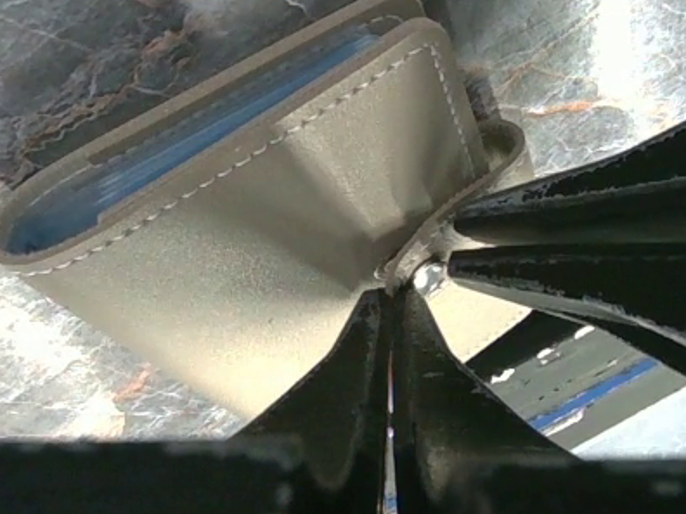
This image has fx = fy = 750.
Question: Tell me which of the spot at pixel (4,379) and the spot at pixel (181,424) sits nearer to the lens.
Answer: It looks like the spot at pixel (4,379) is nearer.

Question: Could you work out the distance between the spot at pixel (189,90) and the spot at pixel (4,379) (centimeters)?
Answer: Estimated: 8 cm.

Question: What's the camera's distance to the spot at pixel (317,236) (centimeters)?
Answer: The depth is 13 cm.

